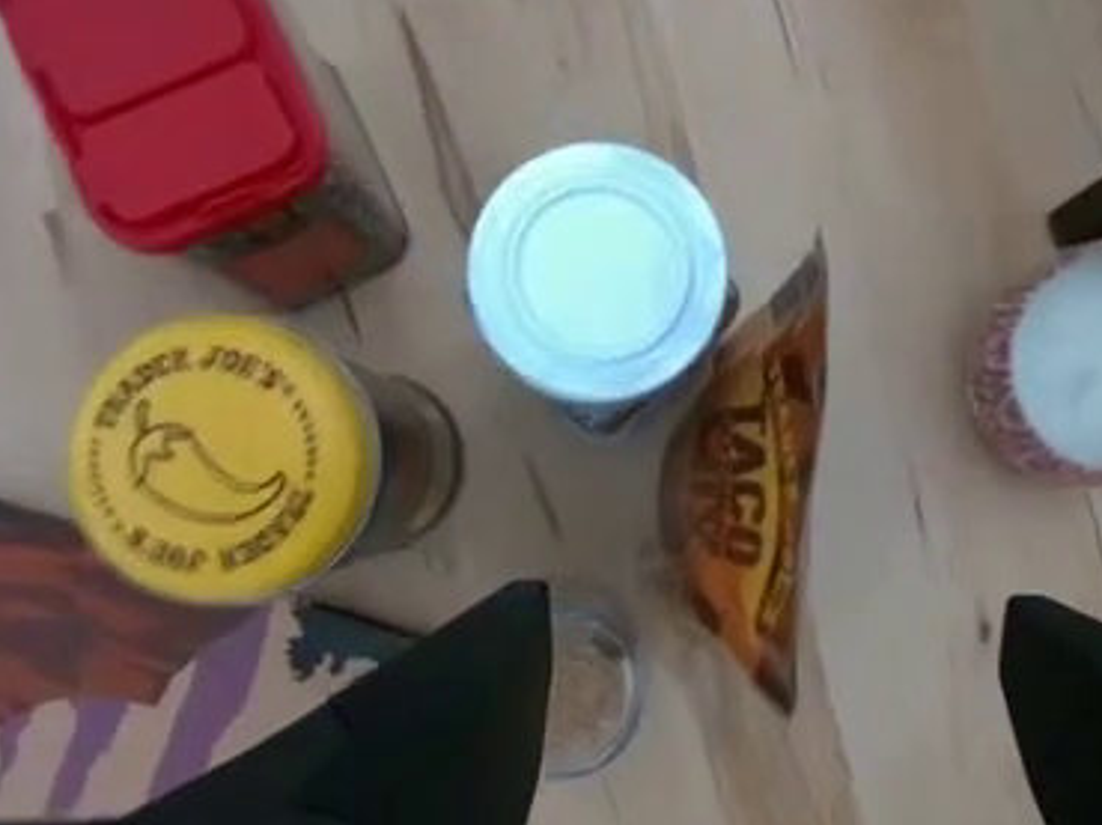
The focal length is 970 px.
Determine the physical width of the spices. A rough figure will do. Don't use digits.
Five centimetres.
